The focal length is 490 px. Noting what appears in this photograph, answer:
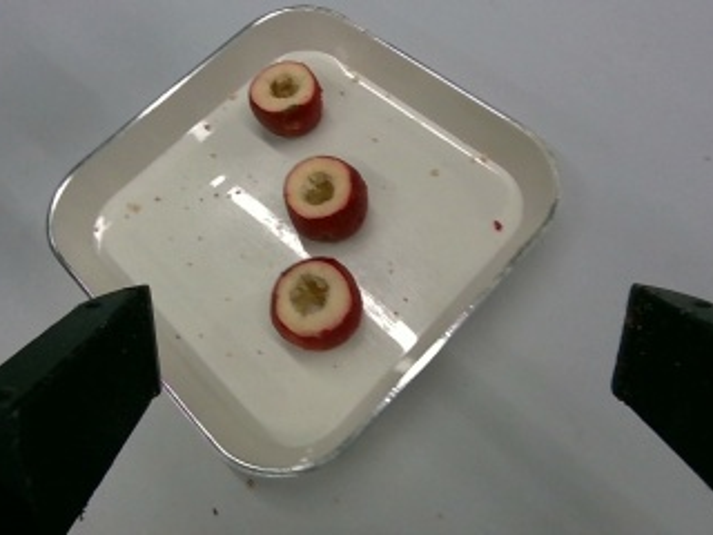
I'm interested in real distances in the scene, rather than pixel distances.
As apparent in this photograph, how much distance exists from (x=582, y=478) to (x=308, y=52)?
0.653ft

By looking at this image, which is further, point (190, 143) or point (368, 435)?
point (190, 143)

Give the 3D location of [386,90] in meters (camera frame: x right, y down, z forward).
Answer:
(0.013, -0.075, 0.206)

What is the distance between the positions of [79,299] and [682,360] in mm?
194

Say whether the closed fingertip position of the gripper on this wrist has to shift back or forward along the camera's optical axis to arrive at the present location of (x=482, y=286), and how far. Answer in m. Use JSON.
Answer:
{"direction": "forward", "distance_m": 0.046}

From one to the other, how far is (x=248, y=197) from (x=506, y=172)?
10.1 cm

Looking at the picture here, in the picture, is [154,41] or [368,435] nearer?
[368,435]

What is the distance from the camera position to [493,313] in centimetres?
17.1

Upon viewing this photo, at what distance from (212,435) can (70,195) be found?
11.3 cm

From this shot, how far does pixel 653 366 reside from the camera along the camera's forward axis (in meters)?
0.08

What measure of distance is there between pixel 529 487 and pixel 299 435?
73 mm

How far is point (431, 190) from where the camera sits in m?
0.19

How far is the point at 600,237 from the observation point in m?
0.18

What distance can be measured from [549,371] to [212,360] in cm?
11.5

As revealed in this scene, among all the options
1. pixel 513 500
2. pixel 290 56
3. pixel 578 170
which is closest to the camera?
pixel 513 500

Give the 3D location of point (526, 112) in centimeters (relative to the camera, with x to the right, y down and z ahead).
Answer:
(7.0, -6.4, 20.0)

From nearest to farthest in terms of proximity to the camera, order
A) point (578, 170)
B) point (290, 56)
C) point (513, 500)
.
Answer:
point (513, 500)
point (578, 170)
point (290, 56)

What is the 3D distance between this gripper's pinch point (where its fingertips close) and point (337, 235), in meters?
0.06

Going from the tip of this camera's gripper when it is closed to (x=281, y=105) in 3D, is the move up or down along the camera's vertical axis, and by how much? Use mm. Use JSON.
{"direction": "up", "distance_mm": 69}

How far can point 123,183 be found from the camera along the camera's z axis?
200mm

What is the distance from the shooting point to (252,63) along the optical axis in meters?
0.22

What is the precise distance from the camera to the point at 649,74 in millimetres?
202

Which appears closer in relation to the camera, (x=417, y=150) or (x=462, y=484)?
(x=462, y=484)

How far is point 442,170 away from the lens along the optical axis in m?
0.19

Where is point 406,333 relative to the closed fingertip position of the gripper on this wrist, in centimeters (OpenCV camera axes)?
(1.2, 1.6, 5.5)

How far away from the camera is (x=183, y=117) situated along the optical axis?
0.21m

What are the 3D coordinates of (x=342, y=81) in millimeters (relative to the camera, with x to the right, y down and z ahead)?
(-7, -82, 212)
